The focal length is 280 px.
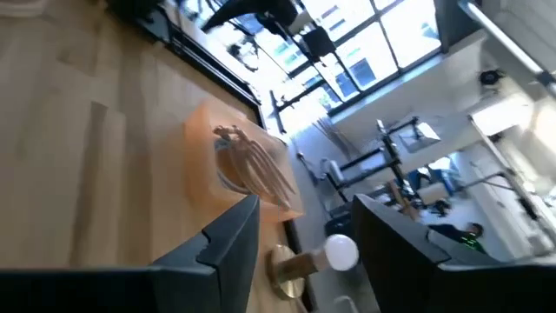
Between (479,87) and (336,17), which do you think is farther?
(479,87)

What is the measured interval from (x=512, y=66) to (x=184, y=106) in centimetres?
486.0

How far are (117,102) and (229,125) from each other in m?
0.216

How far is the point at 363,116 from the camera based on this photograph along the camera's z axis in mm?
4873

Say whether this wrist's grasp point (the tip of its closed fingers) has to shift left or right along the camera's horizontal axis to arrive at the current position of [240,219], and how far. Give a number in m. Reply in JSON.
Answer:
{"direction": "left", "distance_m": 0.023}

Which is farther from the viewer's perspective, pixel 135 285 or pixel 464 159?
pixel 464 159

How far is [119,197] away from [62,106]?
0.417ft

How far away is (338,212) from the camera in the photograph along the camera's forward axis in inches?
128.15

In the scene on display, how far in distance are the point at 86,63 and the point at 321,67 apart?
10.183 ft

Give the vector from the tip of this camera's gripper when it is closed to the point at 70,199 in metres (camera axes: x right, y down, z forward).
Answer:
(-0.233, 0.025, 0.179)

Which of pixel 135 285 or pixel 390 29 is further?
pixel 390 29

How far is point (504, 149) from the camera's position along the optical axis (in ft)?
14.897

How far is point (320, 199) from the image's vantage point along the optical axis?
3.355m

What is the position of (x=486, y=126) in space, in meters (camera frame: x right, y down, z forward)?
(3.378, -0.527, 4.648)

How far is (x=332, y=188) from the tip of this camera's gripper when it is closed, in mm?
3662

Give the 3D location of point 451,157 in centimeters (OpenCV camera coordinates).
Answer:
(296.8, -0.3, 494.9)

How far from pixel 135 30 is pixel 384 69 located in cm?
465.9

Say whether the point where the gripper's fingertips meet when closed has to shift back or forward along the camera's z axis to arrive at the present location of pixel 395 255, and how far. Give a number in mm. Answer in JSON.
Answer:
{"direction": "back", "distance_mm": 37}

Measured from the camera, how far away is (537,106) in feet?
12.371

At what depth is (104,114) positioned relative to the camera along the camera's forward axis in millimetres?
374

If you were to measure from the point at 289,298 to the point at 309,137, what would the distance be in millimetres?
3560

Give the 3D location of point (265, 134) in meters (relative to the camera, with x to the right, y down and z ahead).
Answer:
(-0.042, -0.053, 0.626)

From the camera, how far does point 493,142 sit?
15.418 feet

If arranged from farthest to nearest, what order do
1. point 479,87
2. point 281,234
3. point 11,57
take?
point 479,87 → point 281,234 → point 11,57

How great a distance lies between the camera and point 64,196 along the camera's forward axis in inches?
11.25

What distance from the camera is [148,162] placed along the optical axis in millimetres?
398

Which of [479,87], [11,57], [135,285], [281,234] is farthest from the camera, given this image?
[479,87]
